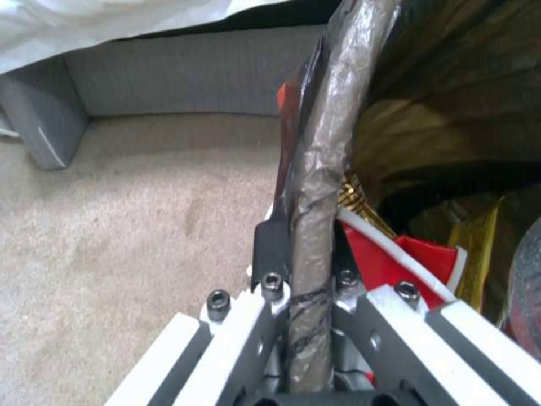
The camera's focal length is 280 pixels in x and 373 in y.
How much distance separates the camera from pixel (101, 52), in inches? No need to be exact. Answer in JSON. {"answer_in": 24}
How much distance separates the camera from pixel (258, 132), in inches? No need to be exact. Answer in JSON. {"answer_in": 27}
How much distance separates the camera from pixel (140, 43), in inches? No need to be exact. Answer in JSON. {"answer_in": 24}
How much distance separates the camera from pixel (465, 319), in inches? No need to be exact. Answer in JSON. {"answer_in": 3}
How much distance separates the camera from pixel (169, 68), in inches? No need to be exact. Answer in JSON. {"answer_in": 26}
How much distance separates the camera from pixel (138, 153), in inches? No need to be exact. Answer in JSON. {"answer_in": 25}
